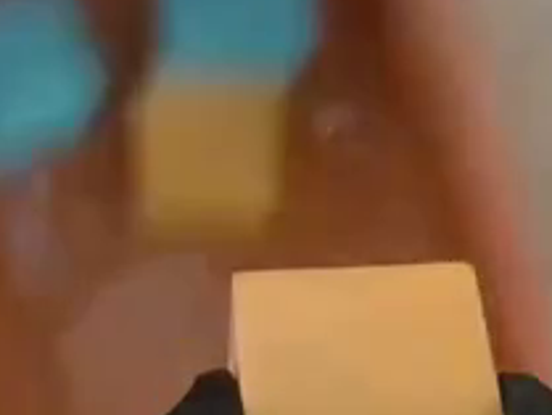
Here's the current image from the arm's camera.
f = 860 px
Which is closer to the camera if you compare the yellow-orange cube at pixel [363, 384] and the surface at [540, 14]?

The yellow-orange cube at pixel [363, 384].

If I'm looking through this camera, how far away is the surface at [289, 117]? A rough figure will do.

220 millimeters.

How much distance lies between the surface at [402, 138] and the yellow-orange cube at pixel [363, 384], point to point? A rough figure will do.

131 millimeters.

